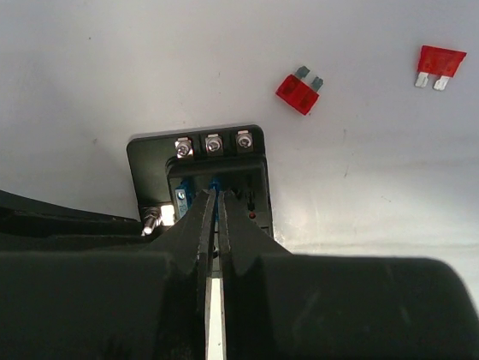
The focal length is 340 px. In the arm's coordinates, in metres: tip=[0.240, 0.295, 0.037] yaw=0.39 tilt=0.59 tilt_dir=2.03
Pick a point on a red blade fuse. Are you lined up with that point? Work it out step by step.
Red blade fuse: pixel (437, 62)
Spot straight below the gripper: (212, 184)
Error right in the image: about 0.106 m
Error up in the image: about 0.057 m
Image right, in the arm's axes = (cos(yaw), sin(yaw)) = (cos(0.39), sin(0.39)) = (0.925, 0.380)
Image up, in the arm's axes = (-sin(yaw), cos(yaw)) = (-0.380, 0.925)
Move = error right * image right + error up * image up = 0.106 * (0.925, 0.380) + 0.057 * (-0.380, 0.925) = (0.076, 0.093) m
Goal = tip + move = (0.240, 0.295) + (0.076, 0.093) = (0.316, 0.388) m
Distance to move = sqrt(0.076^2 + 0.093^2) = 0.120 m
Lined up (within 0.02 m)? 0.120 >= 0.02, so no
